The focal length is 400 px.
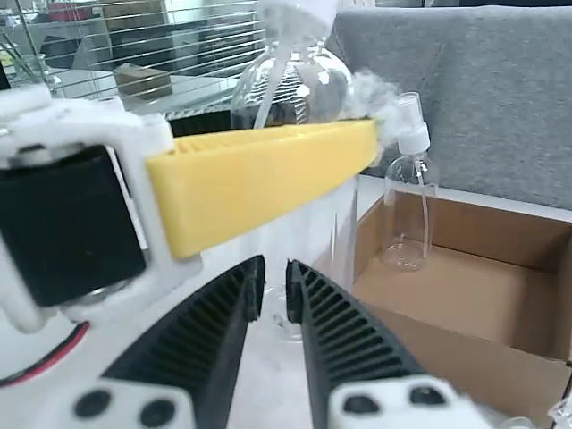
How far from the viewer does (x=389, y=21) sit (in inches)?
17.50

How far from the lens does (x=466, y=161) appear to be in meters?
0.440

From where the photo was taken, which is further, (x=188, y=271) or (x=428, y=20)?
(x=428, y=20)

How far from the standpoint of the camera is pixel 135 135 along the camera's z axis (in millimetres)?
78

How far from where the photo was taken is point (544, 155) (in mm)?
393

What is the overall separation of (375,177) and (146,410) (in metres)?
0.480

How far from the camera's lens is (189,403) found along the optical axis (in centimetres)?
7.3

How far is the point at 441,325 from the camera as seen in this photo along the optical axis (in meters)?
0.293

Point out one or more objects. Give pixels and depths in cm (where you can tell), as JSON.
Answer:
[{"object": "held bottle", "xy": [286, 85]}, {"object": "box floor", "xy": [447, 286], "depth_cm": 32.8}]

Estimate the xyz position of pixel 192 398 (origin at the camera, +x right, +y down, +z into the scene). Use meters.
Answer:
(-0.020, 0.036, 0.079)

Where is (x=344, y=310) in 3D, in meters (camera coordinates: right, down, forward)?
(0.014, 0.026, 0.110)

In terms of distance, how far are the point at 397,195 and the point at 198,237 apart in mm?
261

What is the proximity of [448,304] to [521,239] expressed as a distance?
8.3 centimetres

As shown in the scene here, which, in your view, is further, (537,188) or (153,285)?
(537,188)

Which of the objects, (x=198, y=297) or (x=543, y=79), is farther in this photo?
(x=543, y=79)

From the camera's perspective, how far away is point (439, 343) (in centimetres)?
22.9

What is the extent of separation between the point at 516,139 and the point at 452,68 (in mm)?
96

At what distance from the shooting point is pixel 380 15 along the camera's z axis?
451 millimetres
